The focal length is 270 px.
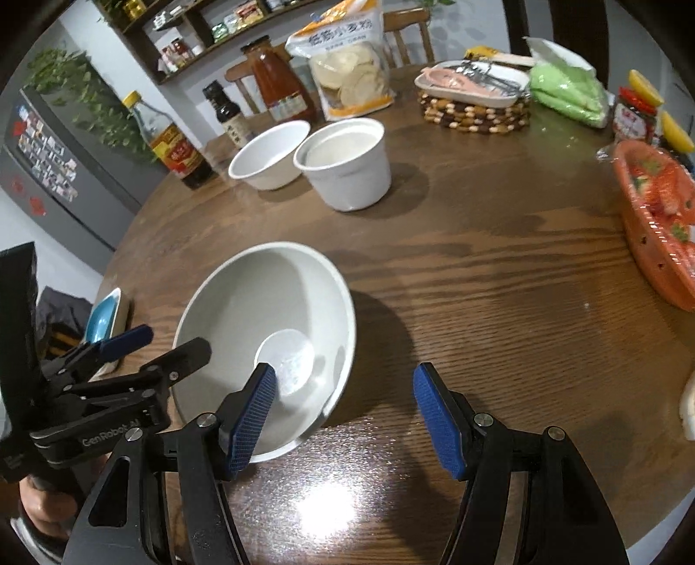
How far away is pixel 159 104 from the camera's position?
0.85m

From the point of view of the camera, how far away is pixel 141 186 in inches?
39.79

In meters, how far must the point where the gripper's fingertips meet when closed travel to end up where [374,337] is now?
0.06

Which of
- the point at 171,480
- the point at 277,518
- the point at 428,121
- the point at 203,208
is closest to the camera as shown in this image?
the point at 277,518

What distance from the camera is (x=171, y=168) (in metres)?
0.37

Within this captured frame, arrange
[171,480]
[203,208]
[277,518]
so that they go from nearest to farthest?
[277,518] → [171,480] → [203,208]

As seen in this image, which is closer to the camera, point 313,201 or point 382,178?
point 382,178

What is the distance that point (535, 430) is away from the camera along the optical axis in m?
0.12

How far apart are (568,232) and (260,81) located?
1.458 feet

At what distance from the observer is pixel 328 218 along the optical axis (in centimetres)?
25.6

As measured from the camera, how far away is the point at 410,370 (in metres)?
0.17

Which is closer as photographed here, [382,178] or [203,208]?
[382,178]

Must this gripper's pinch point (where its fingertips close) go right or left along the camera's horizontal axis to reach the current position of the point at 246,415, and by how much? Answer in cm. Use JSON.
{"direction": "left", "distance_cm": 3.4}

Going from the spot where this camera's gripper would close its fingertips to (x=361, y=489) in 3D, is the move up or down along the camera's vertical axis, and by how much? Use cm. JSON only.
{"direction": "down", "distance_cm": 8.6}

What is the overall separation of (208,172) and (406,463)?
21.05 inches

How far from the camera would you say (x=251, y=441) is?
0.265 ft

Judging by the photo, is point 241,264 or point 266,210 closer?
point 241,264

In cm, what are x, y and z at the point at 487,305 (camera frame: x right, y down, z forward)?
(9.8, 0.6, 16.7)

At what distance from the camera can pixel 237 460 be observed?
6.6cm

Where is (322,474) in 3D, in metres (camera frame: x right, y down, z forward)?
(-0.015, 0.118, 0.151)

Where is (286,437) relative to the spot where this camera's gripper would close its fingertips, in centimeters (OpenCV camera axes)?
(-3.4, 4.2, 0.4)

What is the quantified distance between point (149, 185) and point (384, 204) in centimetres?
145.7

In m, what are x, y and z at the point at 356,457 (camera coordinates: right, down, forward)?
(0.008, 0.103, 0.150)

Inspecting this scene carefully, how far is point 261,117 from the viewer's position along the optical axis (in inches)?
20.15

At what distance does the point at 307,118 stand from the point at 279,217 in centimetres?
21.8

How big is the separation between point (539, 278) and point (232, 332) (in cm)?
24.1

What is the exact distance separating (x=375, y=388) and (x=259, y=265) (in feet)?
0.39
